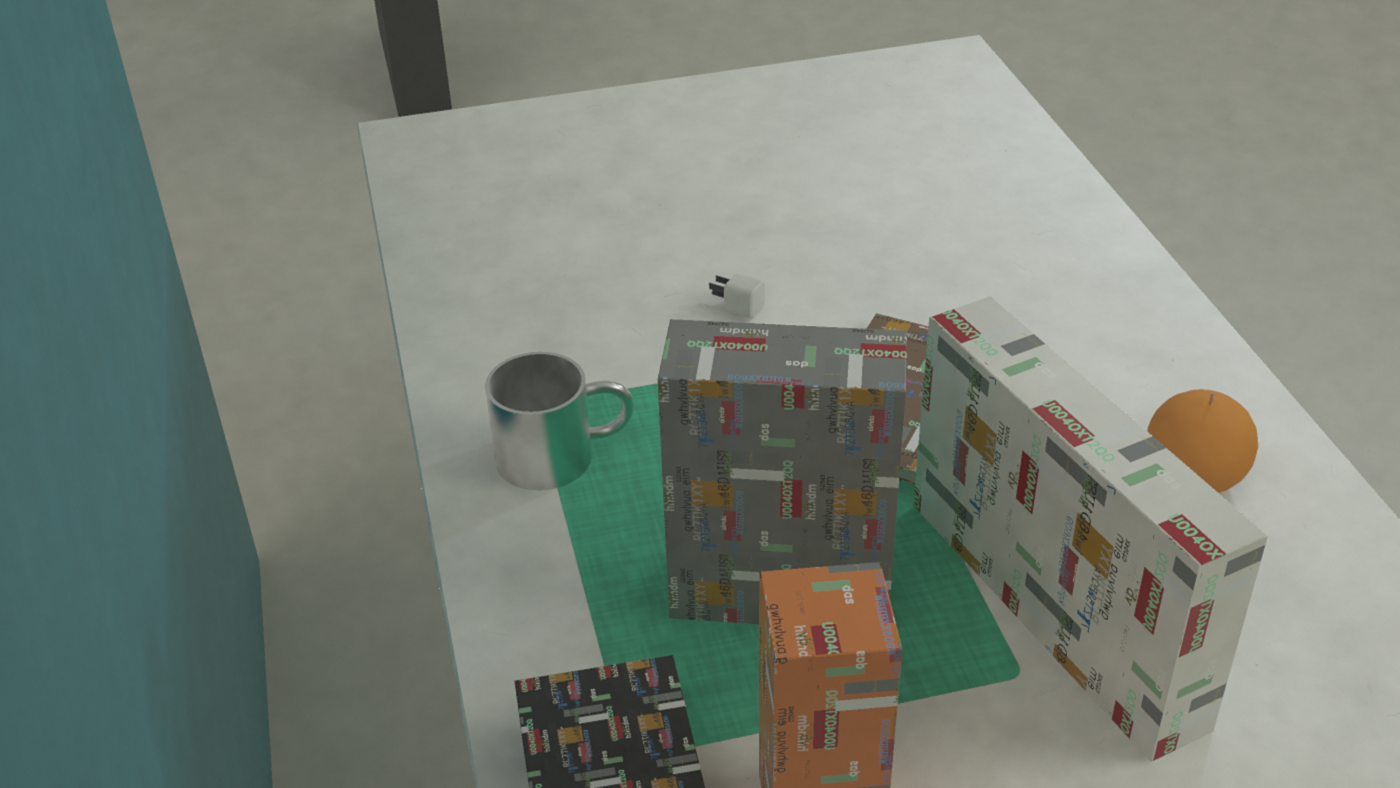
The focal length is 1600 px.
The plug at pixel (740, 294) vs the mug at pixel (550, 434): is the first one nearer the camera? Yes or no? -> No.
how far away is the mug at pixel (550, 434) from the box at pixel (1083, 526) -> 414 mm.
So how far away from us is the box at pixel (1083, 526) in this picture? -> 1026 mm.
